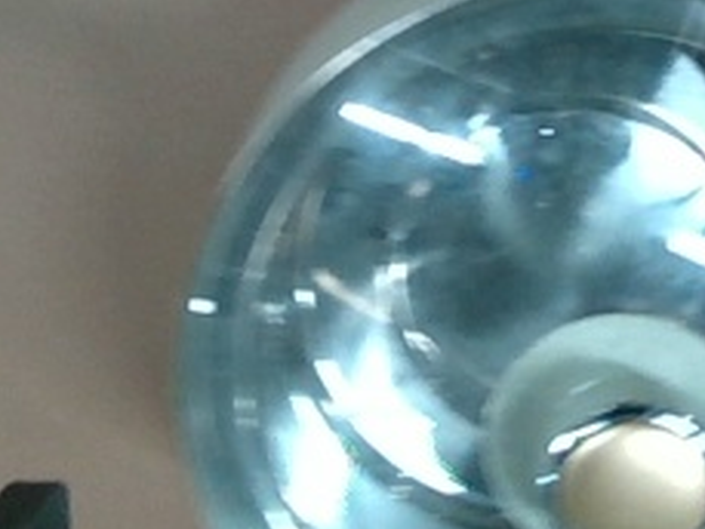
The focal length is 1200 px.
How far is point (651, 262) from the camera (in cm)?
44.1
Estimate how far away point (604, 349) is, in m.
0.30
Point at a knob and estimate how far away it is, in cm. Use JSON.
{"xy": [641, 487], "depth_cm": 28.0}
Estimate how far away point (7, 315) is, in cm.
46.5
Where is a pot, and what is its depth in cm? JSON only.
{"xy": [426, 281], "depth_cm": 43.3}
